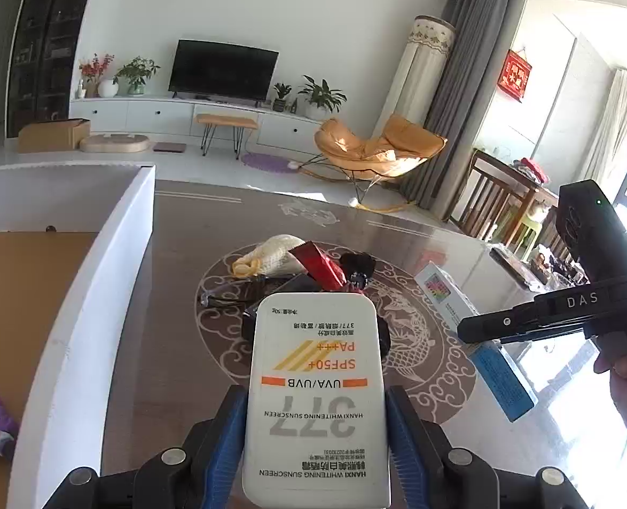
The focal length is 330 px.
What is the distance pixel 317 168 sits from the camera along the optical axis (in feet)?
8.26

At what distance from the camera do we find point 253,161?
2.54 meters

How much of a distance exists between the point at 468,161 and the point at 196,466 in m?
2.75

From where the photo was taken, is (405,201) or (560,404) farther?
(405,201)

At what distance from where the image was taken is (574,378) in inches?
16.57

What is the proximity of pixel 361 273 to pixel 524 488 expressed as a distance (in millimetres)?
364

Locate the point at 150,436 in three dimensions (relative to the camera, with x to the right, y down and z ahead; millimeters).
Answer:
(-124, 131, 196)

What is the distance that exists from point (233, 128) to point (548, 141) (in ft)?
9.20

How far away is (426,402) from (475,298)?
0.30 m

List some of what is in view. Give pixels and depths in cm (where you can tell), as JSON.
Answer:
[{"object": "white sunscreen tube", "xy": [316, 366], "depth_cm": 11.3}, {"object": "brown patterned table", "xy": [193, 216], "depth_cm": 49.9}, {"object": "small colourful box", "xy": [439, 286]}, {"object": "white-walled bin", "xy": [108, 271], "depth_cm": 22.0}]

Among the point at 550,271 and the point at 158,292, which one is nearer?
the point at 158,292

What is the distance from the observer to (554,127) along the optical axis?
2.29 m

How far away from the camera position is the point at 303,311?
0.13 metres

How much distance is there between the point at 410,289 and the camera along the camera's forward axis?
0.49 meters

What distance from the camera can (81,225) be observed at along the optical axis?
1.216ft

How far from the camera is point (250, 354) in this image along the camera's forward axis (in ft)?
0.98

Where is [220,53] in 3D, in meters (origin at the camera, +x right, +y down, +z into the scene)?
(-0.768, -1.764, 2.366)

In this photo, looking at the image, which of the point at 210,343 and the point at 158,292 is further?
the point at 158,292
